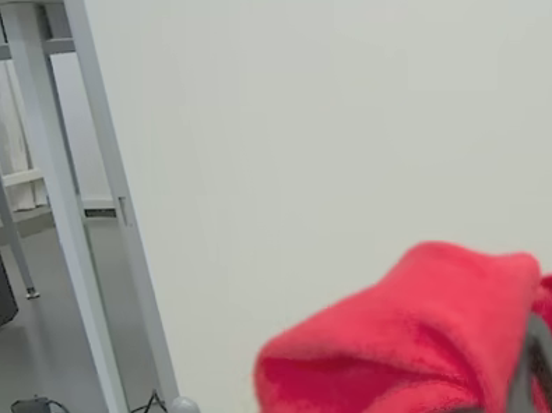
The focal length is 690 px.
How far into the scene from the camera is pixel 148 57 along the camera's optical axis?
82.2 centimetres

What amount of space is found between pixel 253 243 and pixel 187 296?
121 mm

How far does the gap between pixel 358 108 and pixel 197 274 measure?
28.9cm

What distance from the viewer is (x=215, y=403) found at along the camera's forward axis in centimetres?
91.2

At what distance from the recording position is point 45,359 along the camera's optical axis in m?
1.790

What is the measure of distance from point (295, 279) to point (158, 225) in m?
0.175

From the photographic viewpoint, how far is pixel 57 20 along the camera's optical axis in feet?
3.673

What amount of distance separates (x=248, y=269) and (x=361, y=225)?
156mm

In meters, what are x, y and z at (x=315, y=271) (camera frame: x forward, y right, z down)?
(0.791, 0.043, 0.072)

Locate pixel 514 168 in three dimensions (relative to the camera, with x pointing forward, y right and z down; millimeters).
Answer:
(650, 228, -41)

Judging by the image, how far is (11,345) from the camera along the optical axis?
193.3cm

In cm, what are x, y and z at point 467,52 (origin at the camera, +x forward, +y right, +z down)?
(65.0, 17.7, -14.9)

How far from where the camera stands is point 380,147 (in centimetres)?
71.6

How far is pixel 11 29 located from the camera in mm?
1074

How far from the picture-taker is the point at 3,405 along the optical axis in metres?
1.575

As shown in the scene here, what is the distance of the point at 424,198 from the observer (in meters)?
0.706
